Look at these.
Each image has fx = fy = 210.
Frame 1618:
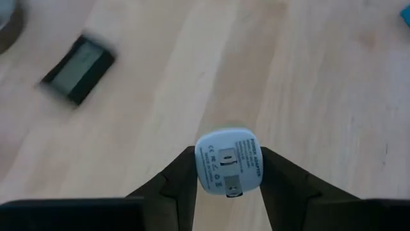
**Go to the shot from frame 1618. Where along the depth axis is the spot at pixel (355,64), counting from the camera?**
19.5 centimetres.

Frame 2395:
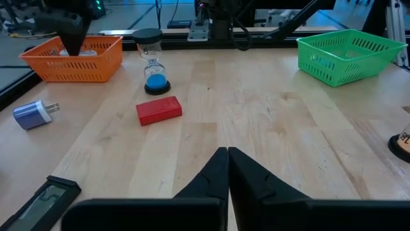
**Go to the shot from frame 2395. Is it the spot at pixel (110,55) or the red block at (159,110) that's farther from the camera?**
The spot at pixel (110,55).

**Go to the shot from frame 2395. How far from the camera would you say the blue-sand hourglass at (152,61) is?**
33.3 centimetres.

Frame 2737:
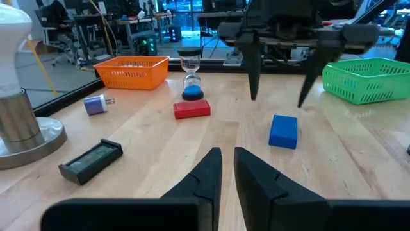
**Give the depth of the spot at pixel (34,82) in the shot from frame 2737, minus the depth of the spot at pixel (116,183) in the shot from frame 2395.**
295.7 centimetres.

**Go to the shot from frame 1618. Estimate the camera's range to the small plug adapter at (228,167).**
8.5 centimetres.

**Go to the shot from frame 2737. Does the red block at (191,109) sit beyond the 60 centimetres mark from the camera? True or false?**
False.

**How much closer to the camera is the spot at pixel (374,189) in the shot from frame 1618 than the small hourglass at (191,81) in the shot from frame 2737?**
24.6 centimetres.

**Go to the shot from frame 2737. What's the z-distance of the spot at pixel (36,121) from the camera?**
28.1 centimetres.

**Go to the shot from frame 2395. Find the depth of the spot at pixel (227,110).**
31.7 centimetres.

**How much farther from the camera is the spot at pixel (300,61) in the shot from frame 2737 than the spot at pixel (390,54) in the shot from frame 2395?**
19.5 centimetres.

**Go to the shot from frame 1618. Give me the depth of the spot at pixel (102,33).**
20.0 centimetres.

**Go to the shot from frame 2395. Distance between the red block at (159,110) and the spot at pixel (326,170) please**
22.2 centimetres.

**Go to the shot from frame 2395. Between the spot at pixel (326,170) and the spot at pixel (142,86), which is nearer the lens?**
The spot at pixel (326,170).

